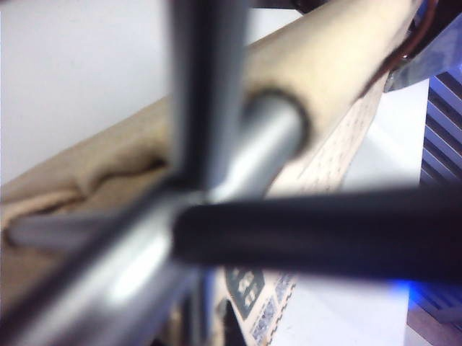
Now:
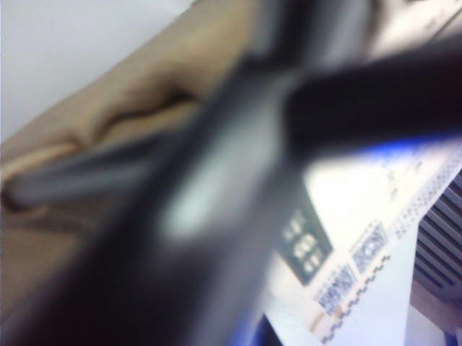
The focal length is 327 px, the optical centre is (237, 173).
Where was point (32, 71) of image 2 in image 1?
[68, 105]
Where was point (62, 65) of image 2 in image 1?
[95, 100]
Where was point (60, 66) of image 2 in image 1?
[93, 101]
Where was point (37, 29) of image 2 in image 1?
[73, 67]
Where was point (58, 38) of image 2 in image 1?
[91, 75]
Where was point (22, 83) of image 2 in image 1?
[60, 116]
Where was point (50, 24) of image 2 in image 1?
[84, 63]
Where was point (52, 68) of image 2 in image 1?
[86, 103]
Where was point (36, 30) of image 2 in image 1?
[72, 68]
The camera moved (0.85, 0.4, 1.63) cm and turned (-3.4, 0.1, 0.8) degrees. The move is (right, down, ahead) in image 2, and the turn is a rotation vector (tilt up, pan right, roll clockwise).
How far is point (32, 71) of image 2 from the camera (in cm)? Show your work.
In image 1: (68, 105)
Lens distortion: small
With the camera's turn undone = (68, 105) rotated by (3.4, -0.1, -0.8) degrees = (64, 87)
Shift in x = 64 - 32 = 32 px
Pixels from centre = 64 - 237 = -173 px
Depth = (focal length * move right - pixels from centre * move ahead) / shift = (327 * 0.85 - (-173) * 1.63) / 32 = (277.95 - (-281.99)) / 32 = 559.94 / 32 = 17.5 cm
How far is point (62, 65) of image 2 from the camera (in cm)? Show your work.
In image 1: (95, 100)
Lens distortion: small
With the camera's turn undone = (95, 100) rotated by (3.4, -0.1, -0.8) degrees = (91, 81)
Shift in x = 91 - 62 = 29 px
Pixels from centre = 91 - 237 = -146 px
Depth = (focal length * move right - pixels from centre * move ahead) / shift = (327 * 0.85 - (-146) * 1.63) / 29 = (277.95 - (-237.98)) / 29 = 515.93 / 29 = 17.8 cm
